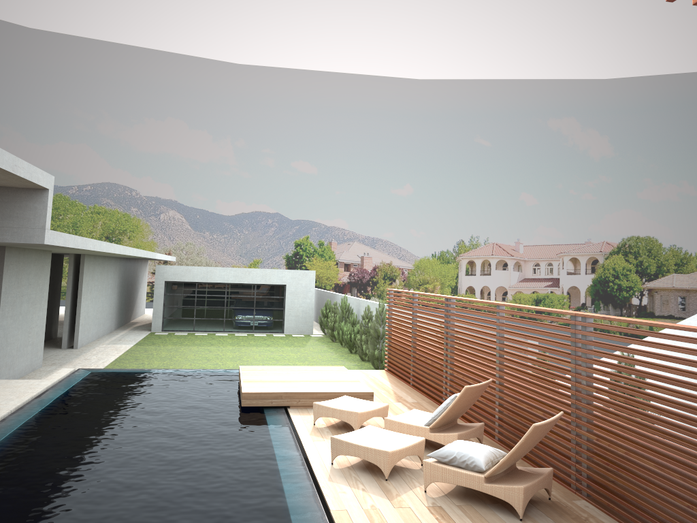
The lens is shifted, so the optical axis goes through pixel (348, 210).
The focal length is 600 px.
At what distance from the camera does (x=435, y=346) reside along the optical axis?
9.98 meters

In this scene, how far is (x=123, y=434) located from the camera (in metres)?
7.35

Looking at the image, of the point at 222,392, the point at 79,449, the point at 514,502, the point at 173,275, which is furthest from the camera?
the point at 173,275

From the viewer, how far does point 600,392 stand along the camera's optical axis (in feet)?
18.1

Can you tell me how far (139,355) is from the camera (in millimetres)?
18185

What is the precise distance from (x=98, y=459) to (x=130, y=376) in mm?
5053

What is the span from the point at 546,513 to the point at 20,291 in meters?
12.2

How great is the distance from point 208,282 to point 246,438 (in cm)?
1904

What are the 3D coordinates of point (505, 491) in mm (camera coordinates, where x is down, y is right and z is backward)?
(2440, 1366, -5238)

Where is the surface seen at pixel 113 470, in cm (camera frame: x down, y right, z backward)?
(261, -236, -605)

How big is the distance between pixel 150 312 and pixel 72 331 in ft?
51.8

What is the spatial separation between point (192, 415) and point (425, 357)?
13.5ft

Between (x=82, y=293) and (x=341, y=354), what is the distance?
855 cm

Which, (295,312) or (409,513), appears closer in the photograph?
(409,513)

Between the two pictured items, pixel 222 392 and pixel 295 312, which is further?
pixel 295 312

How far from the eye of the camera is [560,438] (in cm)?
613

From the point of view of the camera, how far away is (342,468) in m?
6.36

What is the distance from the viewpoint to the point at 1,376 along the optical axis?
41.1ft

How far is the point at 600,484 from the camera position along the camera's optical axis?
555 centimetres

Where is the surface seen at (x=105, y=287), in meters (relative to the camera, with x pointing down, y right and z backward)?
(2.91, -9.20, -22.79)

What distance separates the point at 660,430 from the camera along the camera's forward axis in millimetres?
4857

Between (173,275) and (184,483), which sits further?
(173,275)

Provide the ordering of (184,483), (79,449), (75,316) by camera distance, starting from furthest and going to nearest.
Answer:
1. (75,316)
2. (79,449)
3. (184,483)
